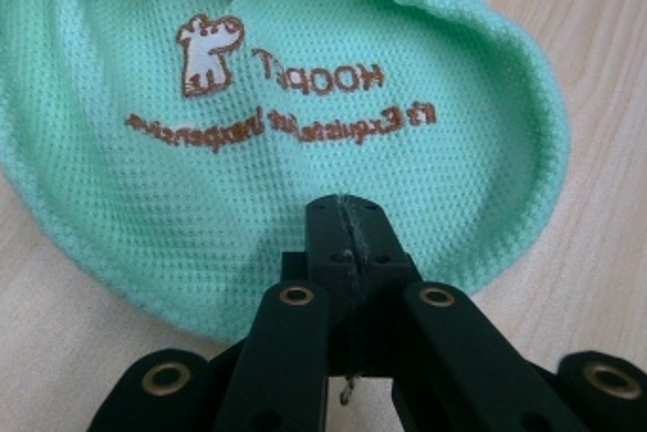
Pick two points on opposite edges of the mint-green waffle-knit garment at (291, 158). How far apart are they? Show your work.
True span ≈ 15.1 cm
Edge pixels: (0, 158), (566, 158)
Span in pixels = 566 - 0 = 566 px
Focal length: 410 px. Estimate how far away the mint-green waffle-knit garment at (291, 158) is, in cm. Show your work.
Depth = focal length * true span / span in pixels = 410 * 15.1 / 566 = 10.9 cm
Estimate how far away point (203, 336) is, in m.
0.086
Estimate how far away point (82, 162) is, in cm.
9.0
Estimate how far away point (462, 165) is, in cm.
10.8
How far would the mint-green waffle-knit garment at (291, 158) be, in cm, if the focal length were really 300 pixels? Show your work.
Depth = focal length * true span / span in pixels = 300 * 15.1 / 566 = 8.0 cm
